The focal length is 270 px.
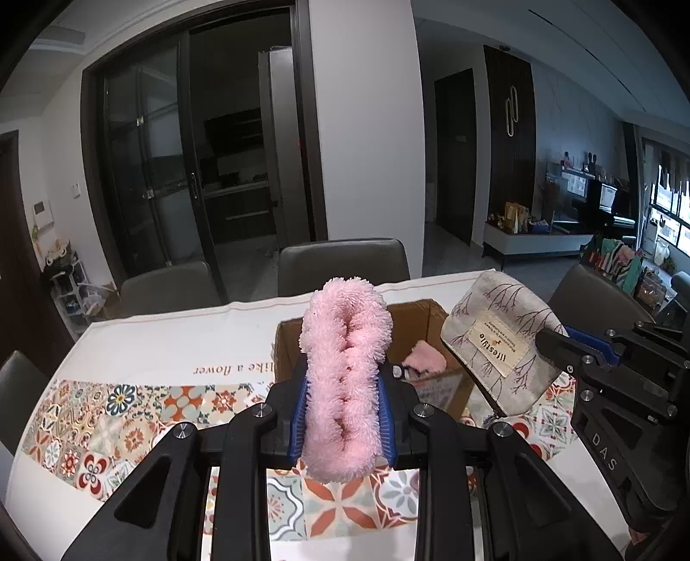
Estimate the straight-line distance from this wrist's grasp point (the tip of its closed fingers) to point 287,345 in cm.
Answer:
26.4

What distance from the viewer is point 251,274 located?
246.1 centimetres

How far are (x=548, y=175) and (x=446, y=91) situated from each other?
1590mm

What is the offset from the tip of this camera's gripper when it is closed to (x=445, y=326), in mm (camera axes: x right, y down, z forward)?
(85, -8, 73)

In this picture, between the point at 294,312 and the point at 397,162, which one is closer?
the point at 294,312

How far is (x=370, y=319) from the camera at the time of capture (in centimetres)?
10.5

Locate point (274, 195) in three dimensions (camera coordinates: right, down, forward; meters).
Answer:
(-0.430, -0.624, 1.576)

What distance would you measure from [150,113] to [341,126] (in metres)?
1.184

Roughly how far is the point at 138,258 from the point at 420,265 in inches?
77.27

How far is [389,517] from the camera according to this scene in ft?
0.779

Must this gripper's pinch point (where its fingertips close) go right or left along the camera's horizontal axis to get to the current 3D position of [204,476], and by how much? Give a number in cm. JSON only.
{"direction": "left", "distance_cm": 4.2}

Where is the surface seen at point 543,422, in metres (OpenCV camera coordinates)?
(0.334, 0.213, 0.305)

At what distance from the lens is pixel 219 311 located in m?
0.670

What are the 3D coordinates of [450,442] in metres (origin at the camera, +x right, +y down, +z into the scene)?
(0.030, 0.042, 0.062)

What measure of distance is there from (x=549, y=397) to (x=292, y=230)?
5.149 ft

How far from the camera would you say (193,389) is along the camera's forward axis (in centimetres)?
43.4

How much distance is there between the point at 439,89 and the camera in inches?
98.79

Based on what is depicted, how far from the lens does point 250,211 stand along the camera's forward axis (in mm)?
3156

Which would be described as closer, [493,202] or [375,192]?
[375,192]

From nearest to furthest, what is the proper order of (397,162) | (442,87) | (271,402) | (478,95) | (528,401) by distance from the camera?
(271,402) → (528,401) → (397,162) → (478,95) → (442,87)

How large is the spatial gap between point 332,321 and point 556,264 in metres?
3.201

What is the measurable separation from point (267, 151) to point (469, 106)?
2258mm

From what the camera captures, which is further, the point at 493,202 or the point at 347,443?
the point at 493,202

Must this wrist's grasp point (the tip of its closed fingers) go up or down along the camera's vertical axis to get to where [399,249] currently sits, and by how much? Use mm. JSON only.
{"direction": "up", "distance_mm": 159}

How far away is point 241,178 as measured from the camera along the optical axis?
10.428ft

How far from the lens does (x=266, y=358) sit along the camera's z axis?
0.510 m

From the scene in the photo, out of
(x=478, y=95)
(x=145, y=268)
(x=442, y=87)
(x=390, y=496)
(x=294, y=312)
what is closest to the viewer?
(x=390, y=496)
